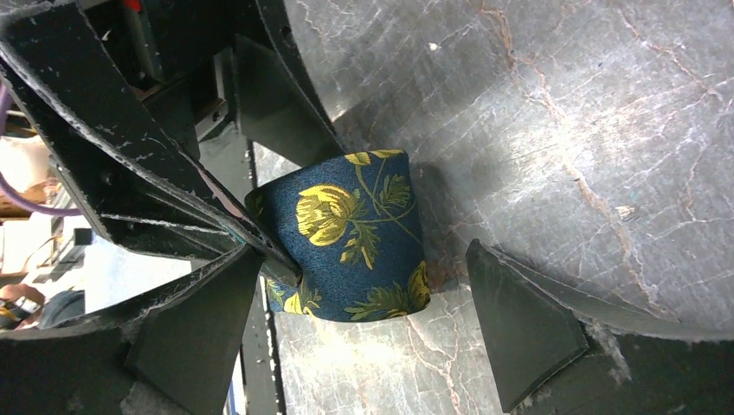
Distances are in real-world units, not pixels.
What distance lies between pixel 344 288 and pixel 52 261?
860 millimetres

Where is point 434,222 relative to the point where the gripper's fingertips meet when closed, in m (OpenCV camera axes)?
(0.033, -0.010, 0.021)

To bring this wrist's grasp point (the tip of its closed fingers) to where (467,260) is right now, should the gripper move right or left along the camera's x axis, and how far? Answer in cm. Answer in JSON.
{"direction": "right", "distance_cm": 4.3}

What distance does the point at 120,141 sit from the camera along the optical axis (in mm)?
110

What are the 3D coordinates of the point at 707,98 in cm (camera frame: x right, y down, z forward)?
(9.9, -3.2, 10.8)

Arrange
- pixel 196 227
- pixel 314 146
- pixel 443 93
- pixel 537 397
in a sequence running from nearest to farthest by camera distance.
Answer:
pixel 537 397 < pixel 196 227 < pixel 443 93 < pixel 314 146

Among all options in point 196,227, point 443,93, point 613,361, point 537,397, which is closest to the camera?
point 613,361

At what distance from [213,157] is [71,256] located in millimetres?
557

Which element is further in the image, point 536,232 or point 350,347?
point 350,347

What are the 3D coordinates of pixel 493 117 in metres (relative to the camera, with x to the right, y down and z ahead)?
(0.052, -0.037, 0.152)

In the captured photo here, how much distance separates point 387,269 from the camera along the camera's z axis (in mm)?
141

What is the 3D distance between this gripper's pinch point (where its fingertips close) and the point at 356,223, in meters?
0.015

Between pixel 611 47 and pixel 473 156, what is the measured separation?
0.194 ft

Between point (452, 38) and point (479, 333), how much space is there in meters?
0.128

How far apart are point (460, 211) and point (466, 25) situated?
0.265 feet

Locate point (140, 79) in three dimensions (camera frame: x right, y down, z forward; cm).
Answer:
(-9.0, -5.2, 14.9)

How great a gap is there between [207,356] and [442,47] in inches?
6.08

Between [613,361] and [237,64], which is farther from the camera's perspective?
[237,64]

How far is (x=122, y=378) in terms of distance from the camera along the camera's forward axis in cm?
6.7

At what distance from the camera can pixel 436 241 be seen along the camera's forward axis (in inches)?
6.67

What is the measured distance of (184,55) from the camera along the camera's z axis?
0.149 meters

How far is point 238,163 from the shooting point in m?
0.293

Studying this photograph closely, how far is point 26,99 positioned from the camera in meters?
0.100

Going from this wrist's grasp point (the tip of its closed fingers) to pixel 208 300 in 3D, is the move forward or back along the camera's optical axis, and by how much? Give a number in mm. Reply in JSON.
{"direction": "back", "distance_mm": 47}

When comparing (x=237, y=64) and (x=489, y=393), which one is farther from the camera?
(x=237, y=64)

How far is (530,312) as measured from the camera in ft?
0.304

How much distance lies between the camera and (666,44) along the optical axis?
0.376ft
